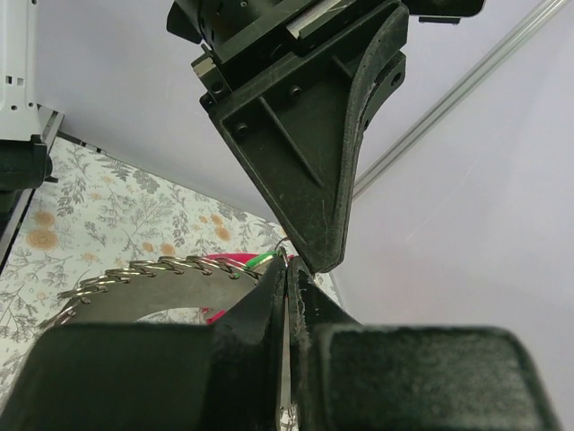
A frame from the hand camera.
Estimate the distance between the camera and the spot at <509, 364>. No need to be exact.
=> 3 centimeters
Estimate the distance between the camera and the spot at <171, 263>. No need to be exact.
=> 16 centimeters
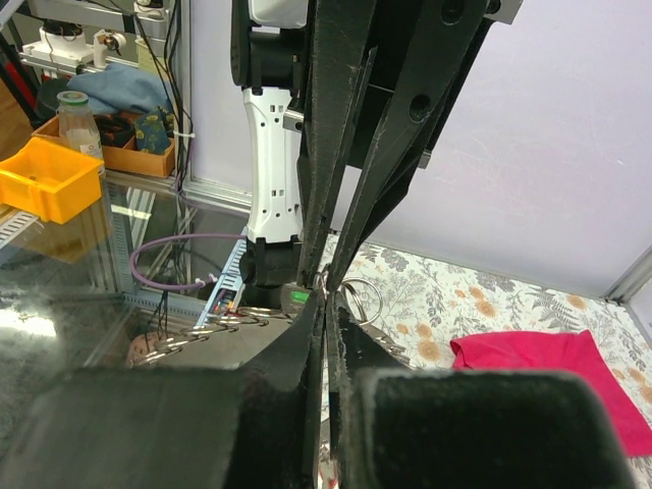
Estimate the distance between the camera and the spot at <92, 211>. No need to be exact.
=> 73 centimeters
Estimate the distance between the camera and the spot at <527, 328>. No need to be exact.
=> 74 centimeters
